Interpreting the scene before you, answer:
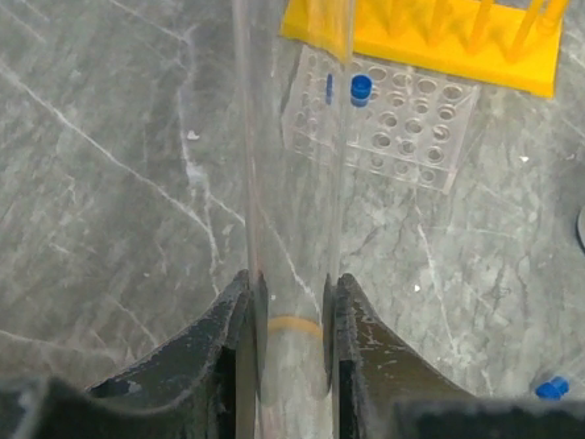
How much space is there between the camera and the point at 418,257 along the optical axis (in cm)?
38.5

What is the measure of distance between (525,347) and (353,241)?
0.130m

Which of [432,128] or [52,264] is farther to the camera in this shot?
[432,128]

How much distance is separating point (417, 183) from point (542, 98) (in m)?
0.132

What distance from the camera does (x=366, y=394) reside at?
7.4 centimetres

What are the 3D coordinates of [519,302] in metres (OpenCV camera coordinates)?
(0.150, 0.055, 0.366)

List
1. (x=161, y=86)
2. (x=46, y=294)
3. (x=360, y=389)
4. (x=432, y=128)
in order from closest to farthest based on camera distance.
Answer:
(x=360, y=389), (x=46, y=294), (x=432, y=128), (x=161, y=86)

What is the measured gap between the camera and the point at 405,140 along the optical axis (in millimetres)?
423

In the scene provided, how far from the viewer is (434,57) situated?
44.8 cm

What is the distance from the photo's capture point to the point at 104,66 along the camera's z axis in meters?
0.480

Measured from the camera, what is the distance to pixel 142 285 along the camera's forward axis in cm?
38.8

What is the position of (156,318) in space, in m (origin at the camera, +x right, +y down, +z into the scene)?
(-0.089, 0.065, 0.377)

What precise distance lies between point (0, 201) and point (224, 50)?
20.9 cm

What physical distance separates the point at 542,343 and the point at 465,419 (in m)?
0.357

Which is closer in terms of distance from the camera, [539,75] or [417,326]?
[417,326]

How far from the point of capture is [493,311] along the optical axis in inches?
14.34

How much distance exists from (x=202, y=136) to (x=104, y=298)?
0.141 metres

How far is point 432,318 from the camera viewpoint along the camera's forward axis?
36.5 centimetres

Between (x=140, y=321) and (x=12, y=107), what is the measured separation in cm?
21.7

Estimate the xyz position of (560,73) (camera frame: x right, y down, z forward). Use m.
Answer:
(0.219, -0.119, 0.450)

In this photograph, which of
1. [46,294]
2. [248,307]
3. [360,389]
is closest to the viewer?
[360,389]

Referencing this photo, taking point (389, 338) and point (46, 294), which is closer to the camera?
point (389, 338)

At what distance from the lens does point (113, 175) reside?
0.429 metres
